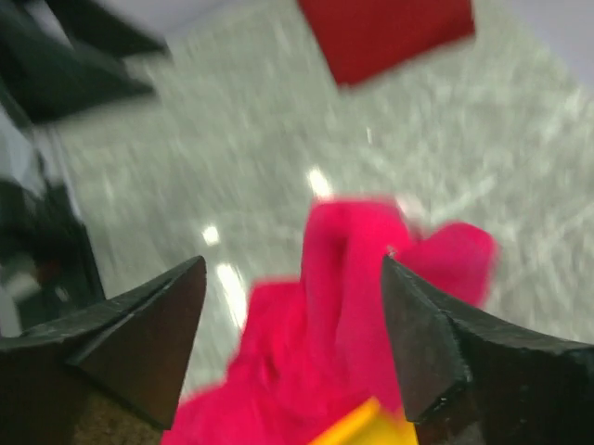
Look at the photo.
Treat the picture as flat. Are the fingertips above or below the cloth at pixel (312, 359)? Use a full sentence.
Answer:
In the picture, the fingertips are above the cloth at pixel (312, 359).
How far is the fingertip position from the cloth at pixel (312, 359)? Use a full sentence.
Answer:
Measured from the fingertips, the cloth at pixel (312, 359) is 26.8 centimetres away.
